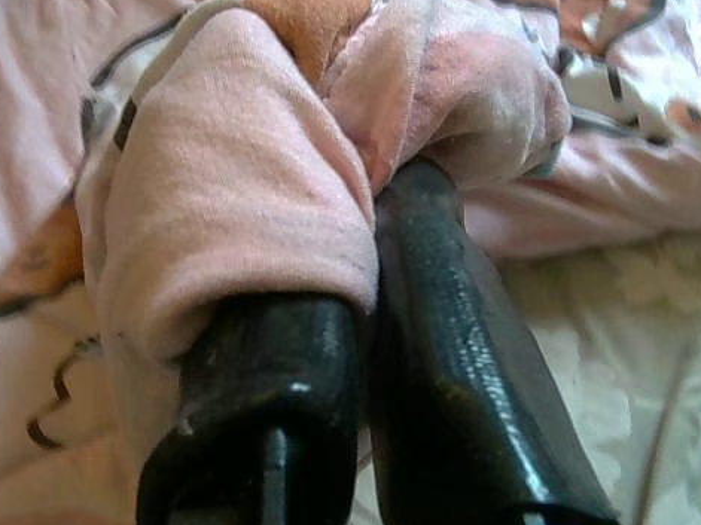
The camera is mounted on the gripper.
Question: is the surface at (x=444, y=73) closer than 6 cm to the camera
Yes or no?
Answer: No.

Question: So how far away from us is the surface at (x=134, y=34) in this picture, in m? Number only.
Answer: 0.413

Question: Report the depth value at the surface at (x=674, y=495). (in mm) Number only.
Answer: 307

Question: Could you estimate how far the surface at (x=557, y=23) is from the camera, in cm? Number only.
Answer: 42.2

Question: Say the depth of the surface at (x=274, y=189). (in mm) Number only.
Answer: 62

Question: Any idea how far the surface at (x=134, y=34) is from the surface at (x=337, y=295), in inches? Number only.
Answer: 16.6

